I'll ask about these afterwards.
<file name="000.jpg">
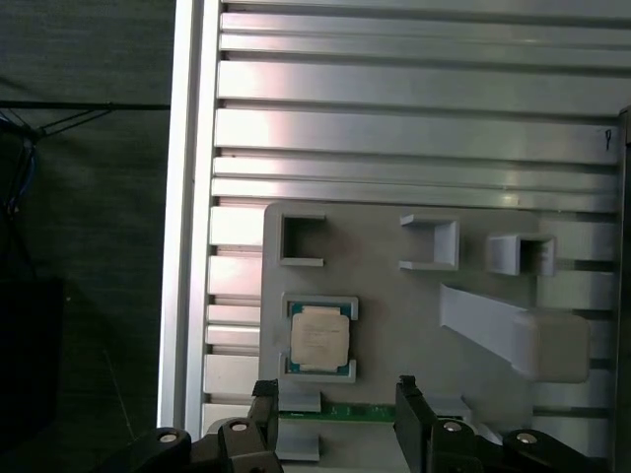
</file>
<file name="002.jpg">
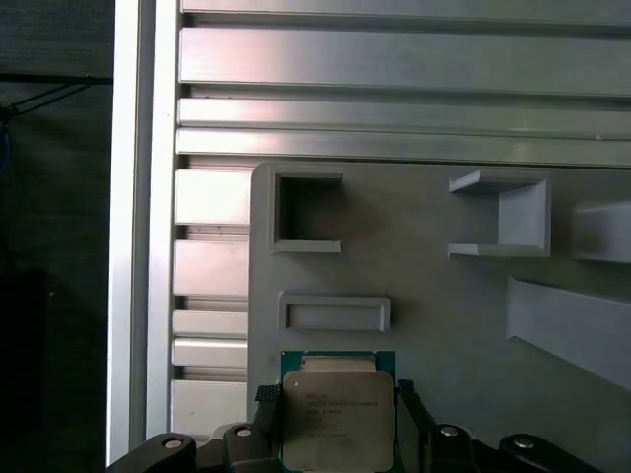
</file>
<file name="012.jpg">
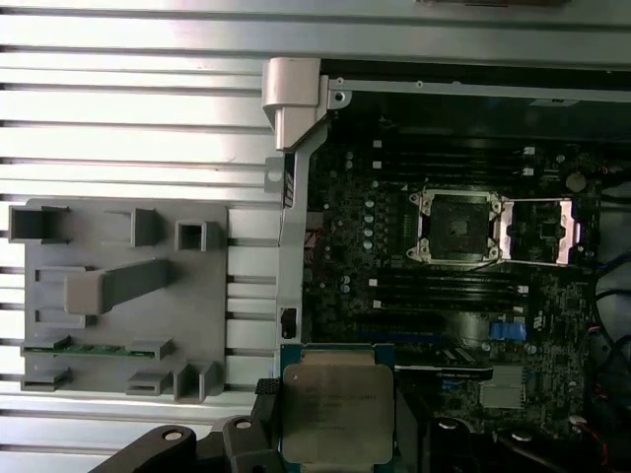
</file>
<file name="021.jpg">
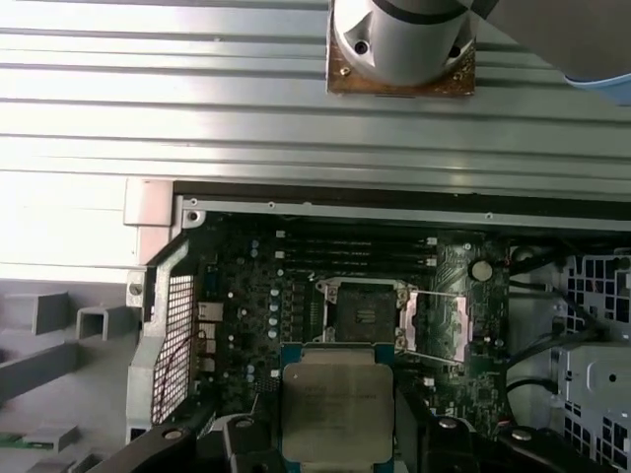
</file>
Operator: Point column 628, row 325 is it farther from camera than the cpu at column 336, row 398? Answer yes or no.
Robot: yes
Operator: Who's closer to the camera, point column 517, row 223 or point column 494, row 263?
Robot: point column 517, row 223
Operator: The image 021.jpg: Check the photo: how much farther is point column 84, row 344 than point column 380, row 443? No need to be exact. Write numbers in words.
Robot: twenty-six centimetres
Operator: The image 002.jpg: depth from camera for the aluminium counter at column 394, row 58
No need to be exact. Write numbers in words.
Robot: twenty-two centimetres
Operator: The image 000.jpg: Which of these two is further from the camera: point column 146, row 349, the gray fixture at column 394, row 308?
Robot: point column 146, row 349
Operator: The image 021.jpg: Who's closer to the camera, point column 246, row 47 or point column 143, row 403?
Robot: point column 143, row 403
